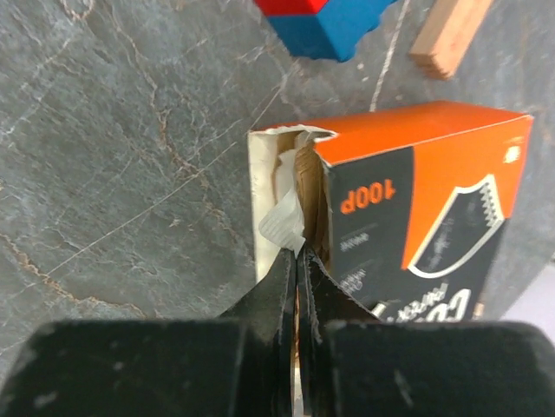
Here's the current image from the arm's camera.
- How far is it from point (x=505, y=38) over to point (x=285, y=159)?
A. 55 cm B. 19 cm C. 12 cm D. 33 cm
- B. 19 cm
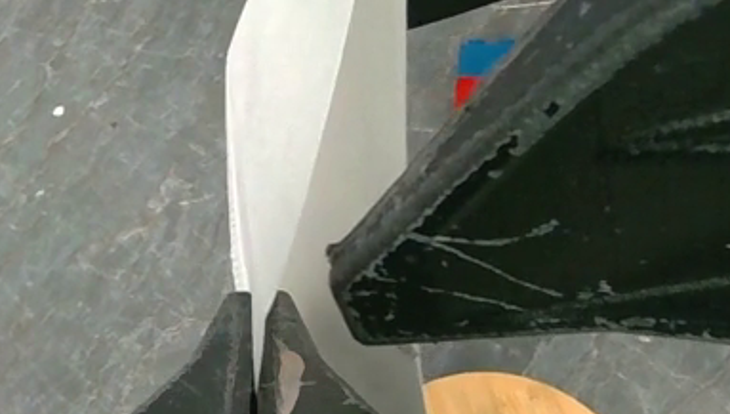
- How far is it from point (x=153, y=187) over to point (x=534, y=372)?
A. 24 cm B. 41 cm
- A. 24 cm
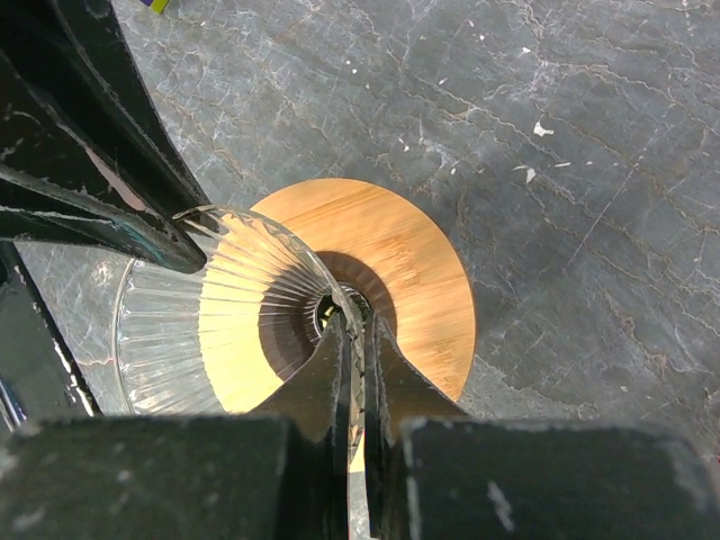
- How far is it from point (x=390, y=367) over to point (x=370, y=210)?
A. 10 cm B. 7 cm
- A. 10 cm
